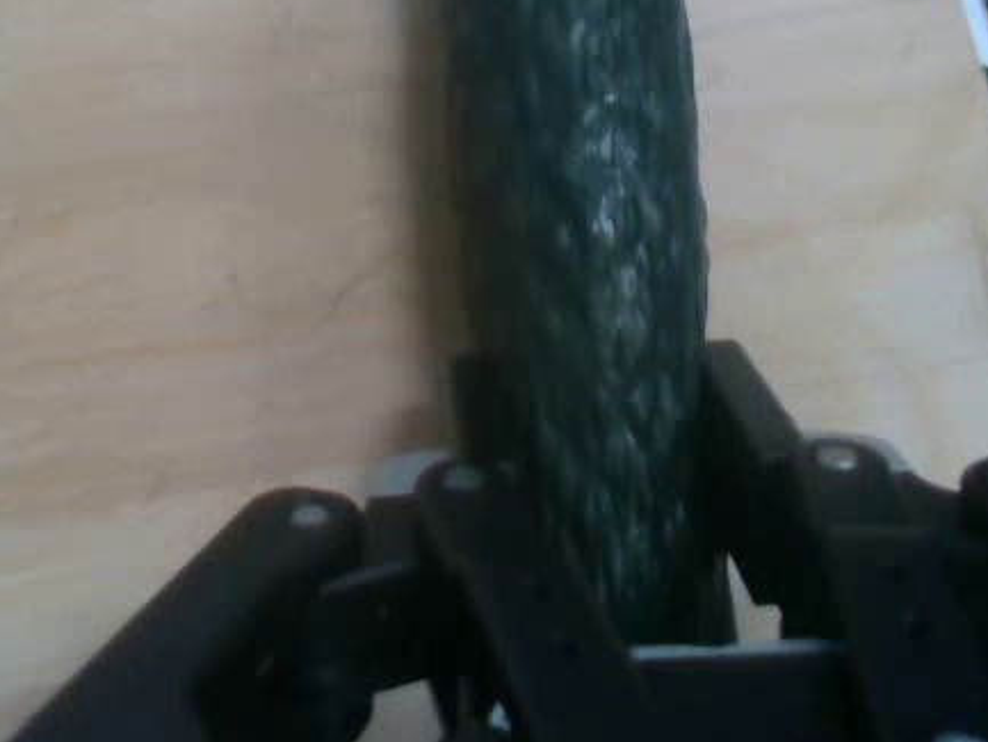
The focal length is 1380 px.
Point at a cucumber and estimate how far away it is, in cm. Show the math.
Pixel: (576, 156)
Endpoints: (456, 156), (697, 142)
Size in the image = sqrt((697 - 456)**2 + (156 - 142)**2) = 241 px
Actual size ~ 3.2 cm
Distance from the camera = focal length * actual size / size in the image = 1380 * 3.2 / 241 = 18.3 cm
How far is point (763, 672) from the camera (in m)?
0.110
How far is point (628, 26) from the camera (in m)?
0.185
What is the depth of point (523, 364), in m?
0.173
